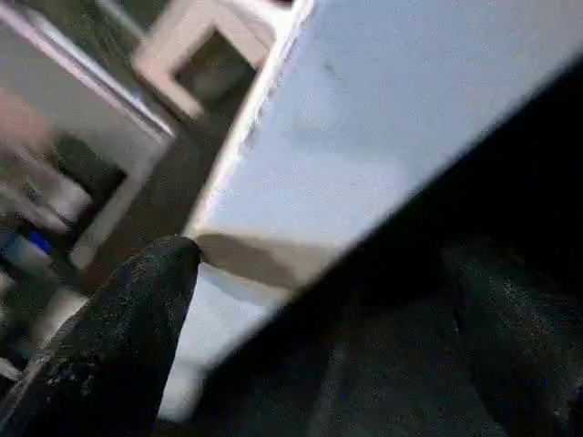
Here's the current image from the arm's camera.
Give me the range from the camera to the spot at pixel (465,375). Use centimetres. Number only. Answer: 11.7
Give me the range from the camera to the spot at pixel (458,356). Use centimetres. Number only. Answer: 12.2
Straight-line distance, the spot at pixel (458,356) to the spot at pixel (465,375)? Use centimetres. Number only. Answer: 0.7
